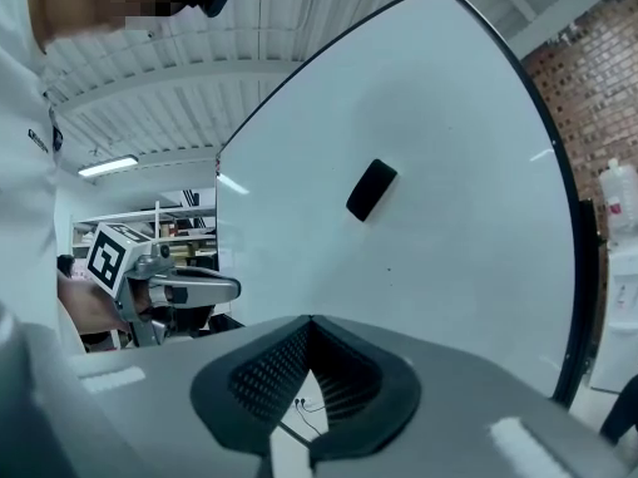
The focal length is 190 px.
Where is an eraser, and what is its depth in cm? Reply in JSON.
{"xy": [371, 188], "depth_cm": 35.0}
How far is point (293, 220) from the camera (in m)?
0.509
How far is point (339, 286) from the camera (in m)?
0.399
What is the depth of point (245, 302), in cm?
69.5
